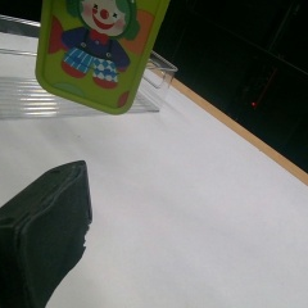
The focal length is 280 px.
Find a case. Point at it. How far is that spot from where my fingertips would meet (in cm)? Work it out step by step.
Where the fingertips would meet: at (211, 170), depth ≈ 11.2 cm
Case: at (100, 44), depth ≈ 12.4 cm
Forward = object depth − fingertip depth = 12.4 − 11.2 = 1.2 cm
Right of the fingertips ≈ -4.8 cm
Down from the fingertips ≈ -5.5 cm
Total distance = √(forward² + right² + down²) = √(1.2² + (-4.8)² + (-5.5)²) = 7.4 cm
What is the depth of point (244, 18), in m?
1.637
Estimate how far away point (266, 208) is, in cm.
33.8
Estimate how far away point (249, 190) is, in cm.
35.8
